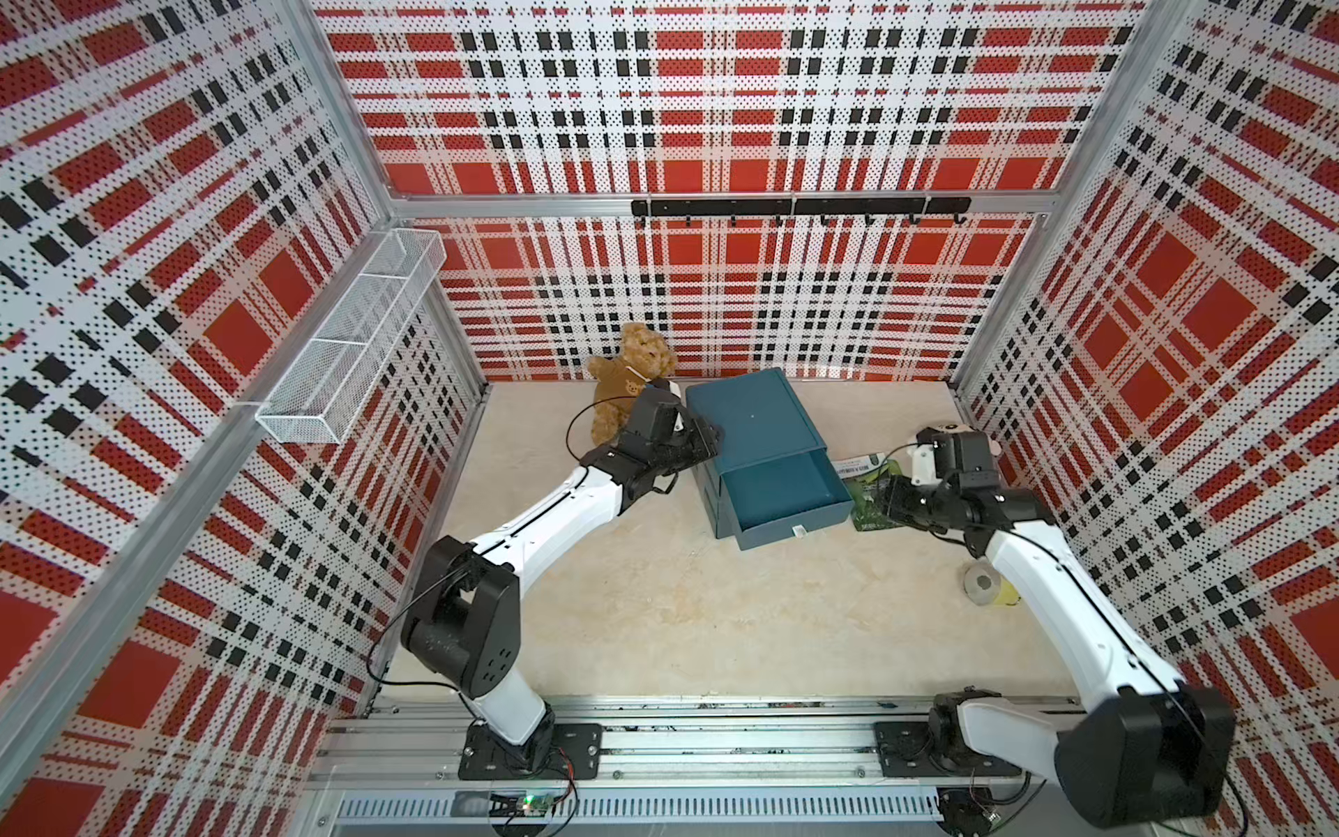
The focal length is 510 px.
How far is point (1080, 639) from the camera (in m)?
0.445
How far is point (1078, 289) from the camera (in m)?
0.903
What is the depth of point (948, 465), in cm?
64.5
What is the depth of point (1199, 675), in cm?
69.0
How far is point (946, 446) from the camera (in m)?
0.646
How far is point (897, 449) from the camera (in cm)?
69.3
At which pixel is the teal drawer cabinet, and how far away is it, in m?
(773, 471), 0.811 m
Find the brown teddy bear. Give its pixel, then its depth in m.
(645, 355), 1.117 m
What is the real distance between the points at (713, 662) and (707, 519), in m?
0.267
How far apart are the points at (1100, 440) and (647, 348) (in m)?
0.858
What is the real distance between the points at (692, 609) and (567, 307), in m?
0.691
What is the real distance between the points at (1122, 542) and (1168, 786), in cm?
51.3
